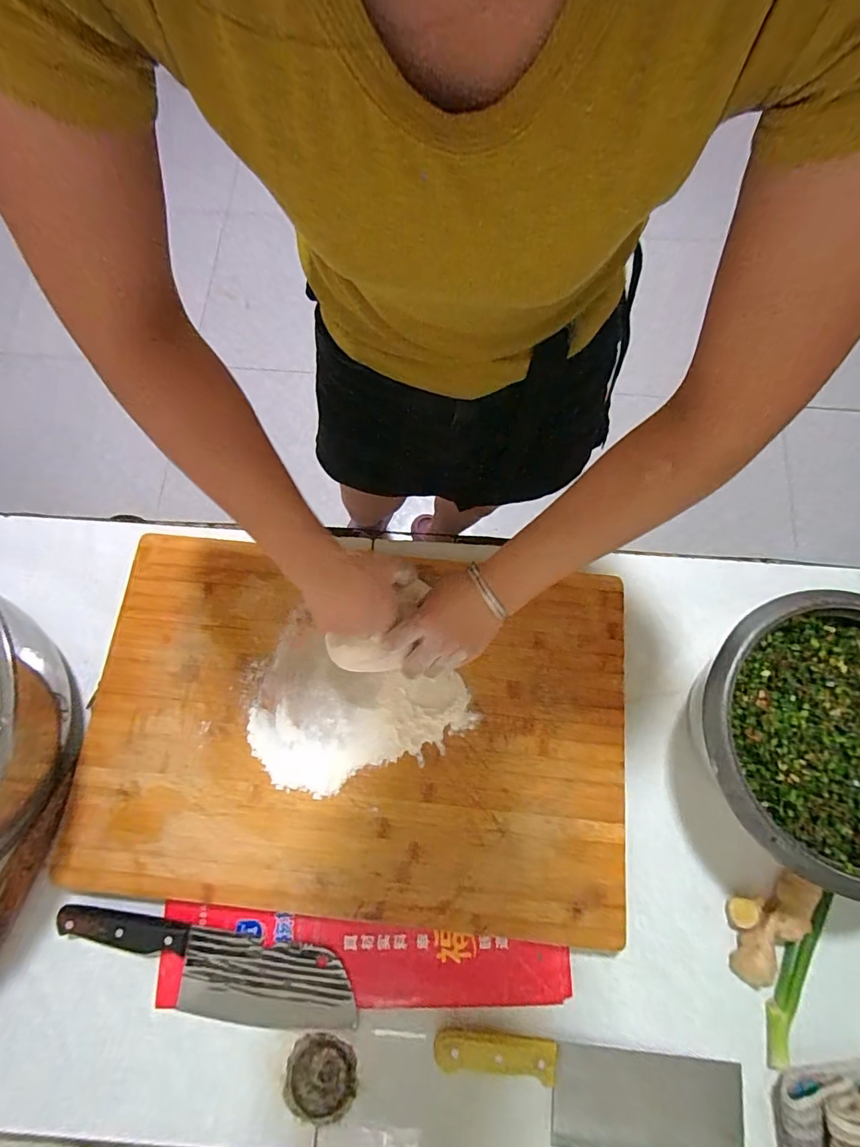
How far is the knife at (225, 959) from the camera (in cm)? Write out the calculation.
Edge pixels: (58, 933), (352, 988)
Real size across the view ≈ 29.2 cm
Size in the image = √((352 - 58)² + (988 - 933)²) = 299 px
Focal length ≈ 470 px
Depth = focal length · real size / size in the image = 470 · 29.2 / 299 = 45.9 cm
